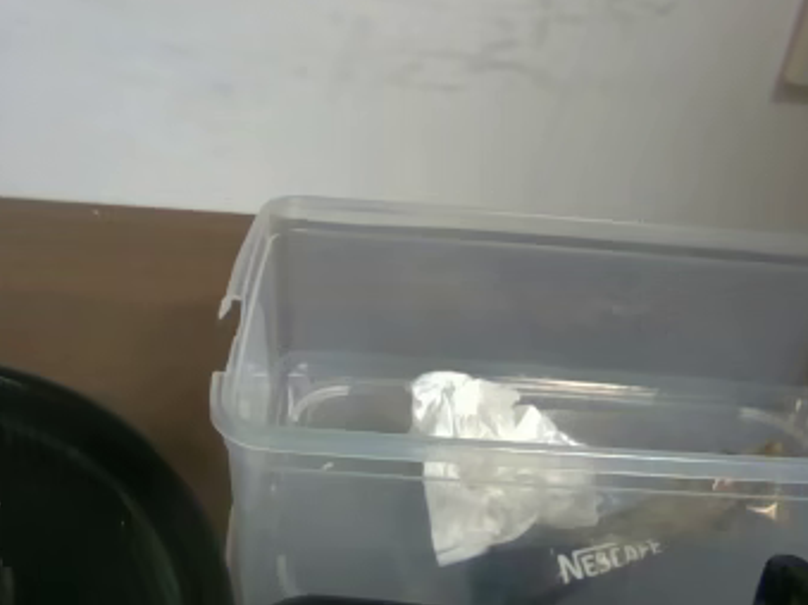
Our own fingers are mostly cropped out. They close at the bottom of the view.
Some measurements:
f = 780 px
Input: Going 8 centimetres along the direction the fingers point: short of the white tissue still? Return a boolean.
Output: true
Input: Which way, and how far, should the hand shift sideways to be centered on the white tissue? I need it in centimeters.
Output: Roughly 3.5 centimetres right.
